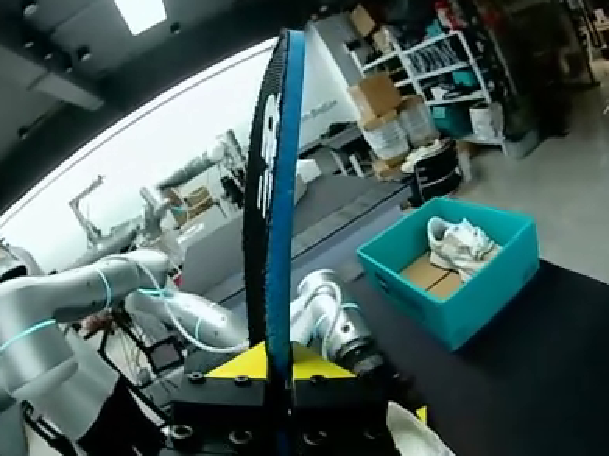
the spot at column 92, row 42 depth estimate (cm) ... 284
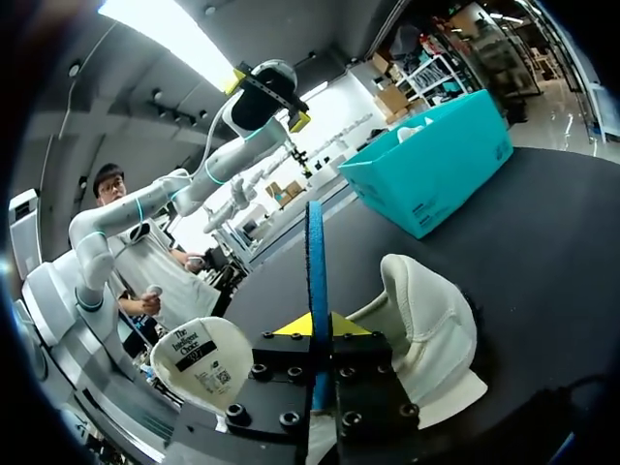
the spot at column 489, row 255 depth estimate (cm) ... 17
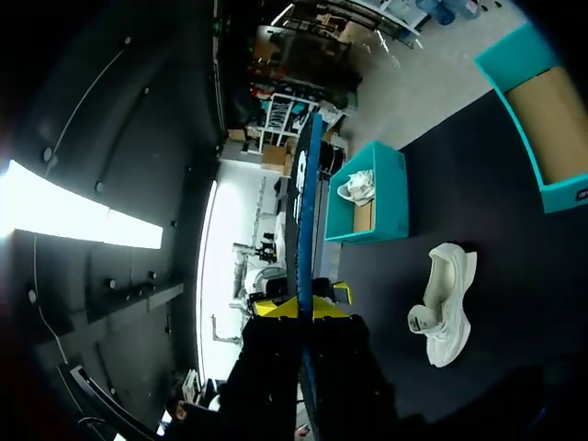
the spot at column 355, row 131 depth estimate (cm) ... 274
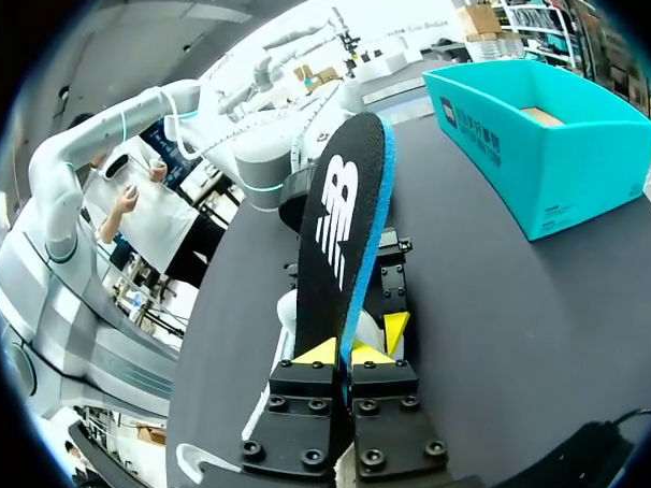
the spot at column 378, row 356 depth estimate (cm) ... 9
